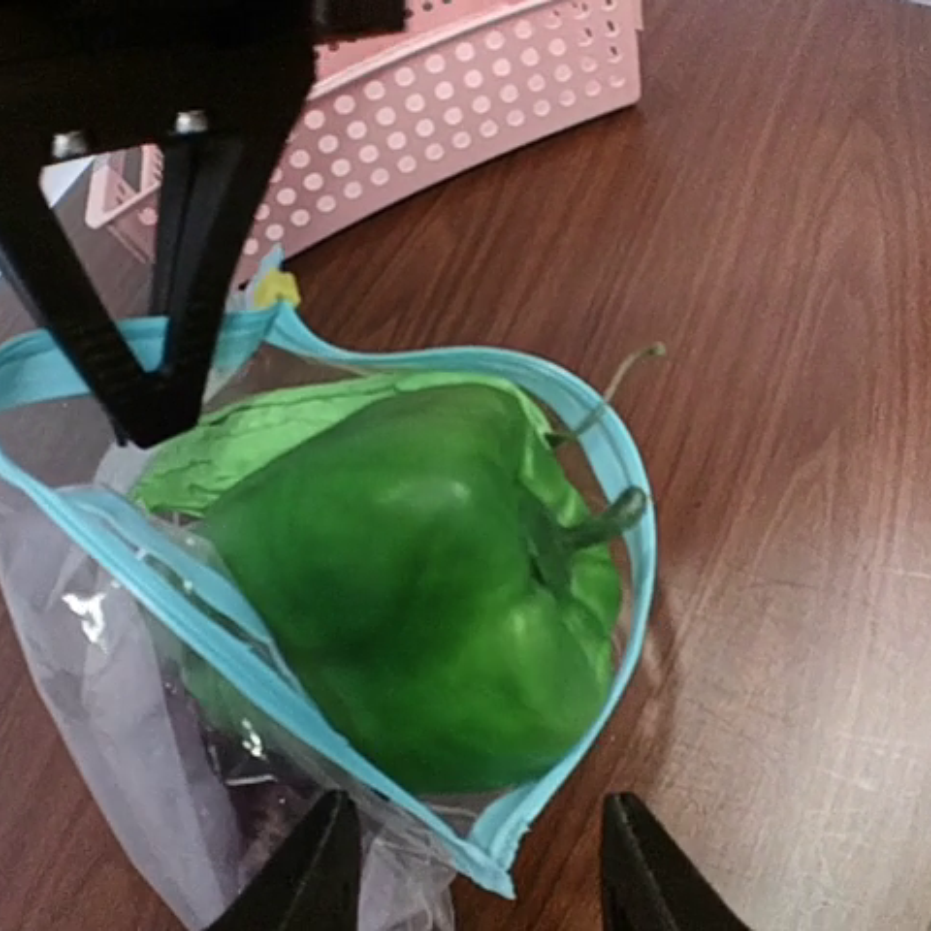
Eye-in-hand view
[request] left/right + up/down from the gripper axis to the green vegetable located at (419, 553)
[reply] Left: 8 mm, then up: 42 mm
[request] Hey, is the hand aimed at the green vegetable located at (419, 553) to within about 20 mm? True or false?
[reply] False
